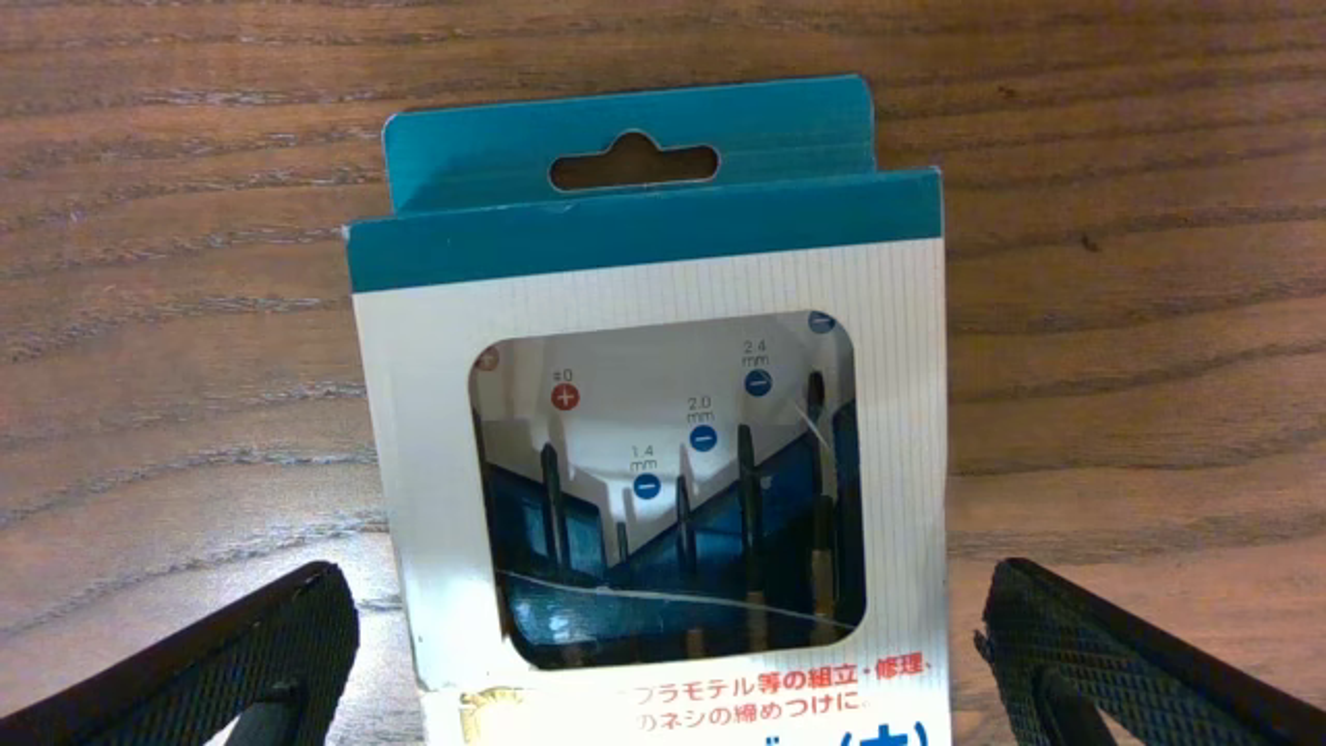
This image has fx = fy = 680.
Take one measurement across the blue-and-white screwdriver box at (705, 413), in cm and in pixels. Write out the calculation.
Physical size ~ 7.3 cm
Edges: (373, 419), (944, 409)
Size in pixels = sqrt((944 - 373)**2 + (419 - 409)**2) = 571 px
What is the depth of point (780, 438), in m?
0.099
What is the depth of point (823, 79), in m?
0.100
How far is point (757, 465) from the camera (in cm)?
9.9
